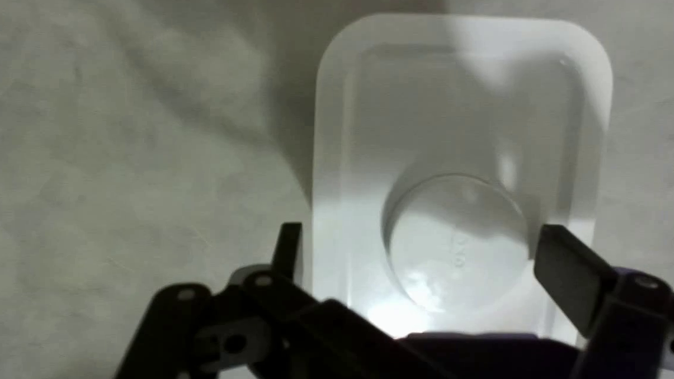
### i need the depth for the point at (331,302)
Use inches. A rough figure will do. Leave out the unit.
4

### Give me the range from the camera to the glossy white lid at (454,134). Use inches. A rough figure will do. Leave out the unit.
6

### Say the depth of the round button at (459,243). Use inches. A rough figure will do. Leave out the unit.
6

